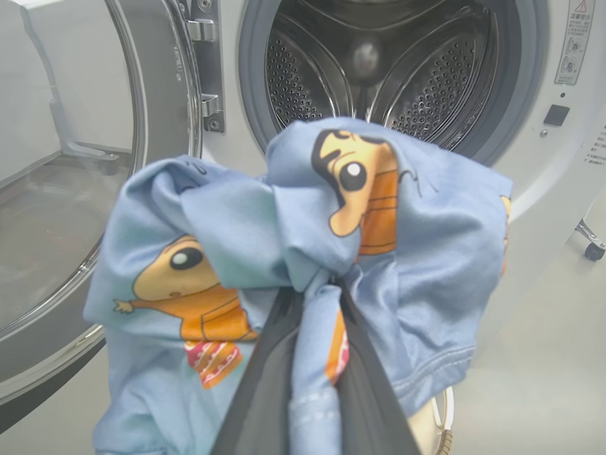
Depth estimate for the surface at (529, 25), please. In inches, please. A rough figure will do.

about 10 inches

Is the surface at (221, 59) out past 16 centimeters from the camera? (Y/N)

Y

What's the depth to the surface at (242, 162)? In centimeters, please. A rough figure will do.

about 29 centimeters

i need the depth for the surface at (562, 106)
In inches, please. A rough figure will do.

about 11 inches

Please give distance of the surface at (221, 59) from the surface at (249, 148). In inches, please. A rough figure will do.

about 3 inches

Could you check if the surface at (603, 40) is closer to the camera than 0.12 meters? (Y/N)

N

